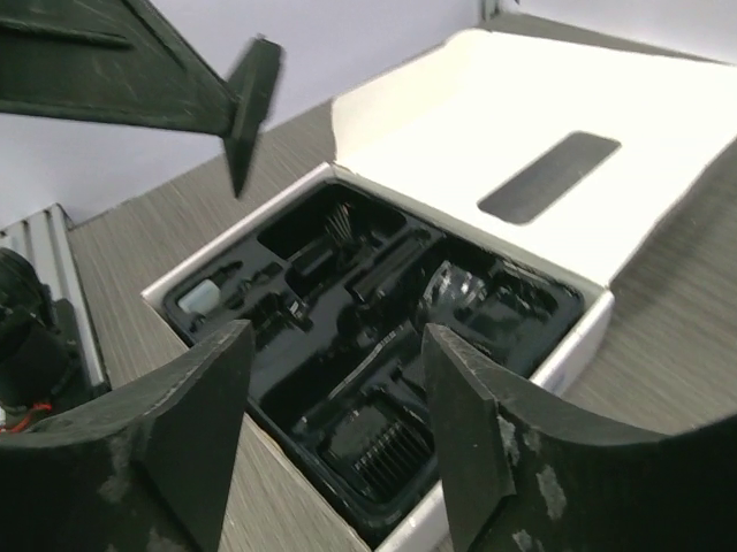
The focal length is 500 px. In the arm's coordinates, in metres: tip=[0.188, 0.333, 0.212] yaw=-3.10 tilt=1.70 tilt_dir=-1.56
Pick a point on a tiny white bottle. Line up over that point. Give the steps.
Tiny white bottle: pixel (197, 299)
Going straight down, the gripper lands at: (399, 517)
Offset right in the picture ~ -0.144 m
Offset up in the picture ~ 0.174 m
Picture right, in the arm's axes = (cos(yaw), sin(yaw)) = (cos(-3.10), sin(-3.10)) = (-0.999, -0.042)
Picture up, in the arm's axes = (-sin(yaw), cos(yaw)) = (0.042, -0.999)
Move = offset right * picture right + offset up * picture up = -0.144 * (-0.999, -0.042) + 0.174 * (0.042, -0.999) = (0.151, -0.168) m
Target = tip + move = (0.188, 0.333) + (0.151, -0.168) = (0.339, 0.165) m
Distance to move = sqrt(0.151**2 + (-0.168)**2) = 0.226 m
Lined up before the move (within 0.02 m)? 0.226 >= 0.02, so no
